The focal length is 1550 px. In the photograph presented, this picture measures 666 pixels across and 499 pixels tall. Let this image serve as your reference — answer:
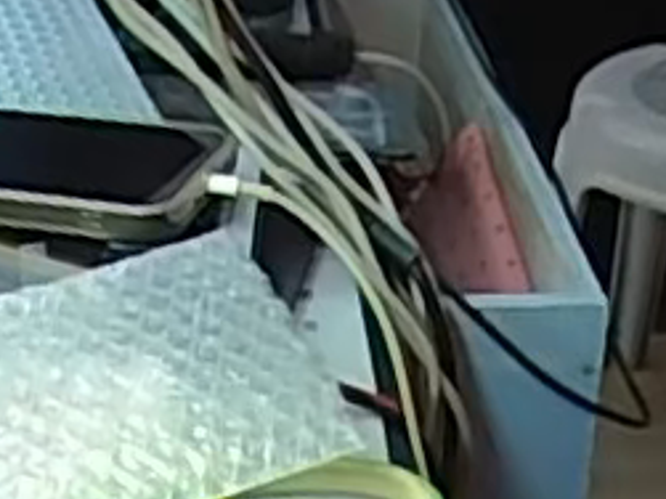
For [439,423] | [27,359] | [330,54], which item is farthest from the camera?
[330,54]

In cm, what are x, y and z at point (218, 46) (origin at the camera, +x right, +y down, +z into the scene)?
(-3.9, -6.9, 52.4)

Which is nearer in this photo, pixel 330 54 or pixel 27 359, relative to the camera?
pixel 27 359

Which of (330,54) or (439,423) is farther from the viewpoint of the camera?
(330,54)

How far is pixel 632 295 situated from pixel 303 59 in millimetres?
1176

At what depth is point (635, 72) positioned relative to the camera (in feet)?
5.280

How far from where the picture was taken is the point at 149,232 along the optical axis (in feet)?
1.517

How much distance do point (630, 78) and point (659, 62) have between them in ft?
0.167

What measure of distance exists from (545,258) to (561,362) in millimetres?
64

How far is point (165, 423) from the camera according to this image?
0.377 metres

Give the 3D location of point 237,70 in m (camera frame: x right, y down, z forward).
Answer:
(-0.032, -0.060, 0.520)

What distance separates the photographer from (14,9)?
59.5 cm

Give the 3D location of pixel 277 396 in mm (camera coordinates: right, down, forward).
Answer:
(-14, 36, 386)

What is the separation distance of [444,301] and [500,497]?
0.275ft

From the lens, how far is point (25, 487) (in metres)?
0.361

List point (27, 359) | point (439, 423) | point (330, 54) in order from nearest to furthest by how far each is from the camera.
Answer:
point (27, 359)
point (439, 423)
point (330, 54)

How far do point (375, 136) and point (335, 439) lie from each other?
0.892 ft

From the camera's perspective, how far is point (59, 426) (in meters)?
0.374

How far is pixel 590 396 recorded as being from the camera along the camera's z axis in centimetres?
58.5

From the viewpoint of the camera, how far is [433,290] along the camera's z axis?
1.777 feet

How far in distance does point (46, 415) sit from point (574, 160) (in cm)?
116.8

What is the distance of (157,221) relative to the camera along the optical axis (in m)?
0.459
